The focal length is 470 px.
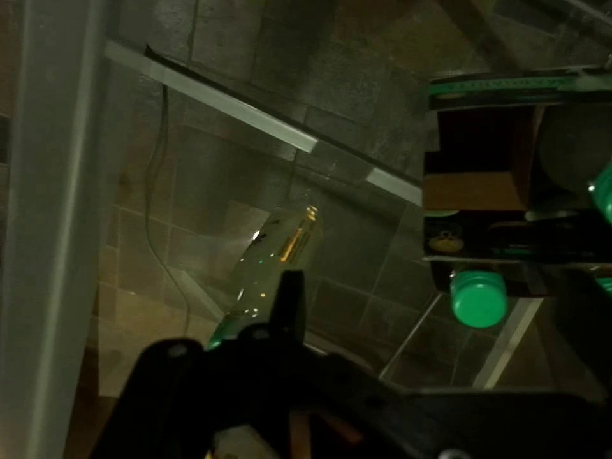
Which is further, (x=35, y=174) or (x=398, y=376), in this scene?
(x=398, y=376)

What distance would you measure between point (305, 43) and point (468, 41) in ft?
1.197

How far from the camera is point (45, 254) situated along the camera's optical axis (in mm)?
514

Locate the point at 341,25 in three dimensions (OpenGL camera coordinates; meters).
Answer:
(0.080, 0.455, -1.045)

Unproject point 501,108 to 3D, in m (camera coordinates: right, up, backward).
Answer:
(0.098, 0.061, -0.229)

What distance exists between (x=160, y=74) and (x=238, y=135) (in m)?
0.841

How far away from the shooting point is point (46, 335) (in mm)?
579

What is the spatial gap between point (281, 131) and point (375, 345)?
1162 mm

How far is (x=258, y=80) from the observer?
1149mm

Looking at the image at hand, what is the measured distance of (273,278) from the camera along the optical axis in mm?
308

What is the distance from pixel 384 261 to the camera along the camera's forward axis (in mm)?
1294

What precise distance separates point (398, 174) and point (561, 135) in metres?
0.173

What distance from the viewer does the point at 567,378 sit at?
3.023ft

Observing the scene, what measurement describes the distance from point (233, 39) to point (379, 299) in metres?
0.795

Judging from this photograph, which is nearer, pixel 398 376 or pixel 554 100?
pixel 554 100

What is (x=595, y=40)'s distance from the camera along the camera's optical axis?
928 millimetres

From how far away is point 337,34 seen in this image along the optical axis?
41.56 inches

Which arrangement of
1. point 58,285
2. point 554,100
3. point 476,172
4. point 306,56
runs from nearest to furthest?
point 554,100 → point 476,172 → point 58,285 → point 306,56

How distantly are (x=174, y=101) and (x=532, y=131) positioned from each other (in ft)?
3.738

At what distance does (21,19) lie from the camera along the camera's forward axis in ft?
1.268

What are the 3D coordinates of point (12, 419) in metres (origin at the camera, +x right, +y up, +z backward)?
(-0.392, -0.256, -0.664)

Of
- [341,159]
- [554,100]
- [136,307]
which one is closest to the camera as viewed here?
[554,100]

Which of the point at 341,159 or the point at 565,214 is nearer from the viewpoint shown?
the point at 565,214
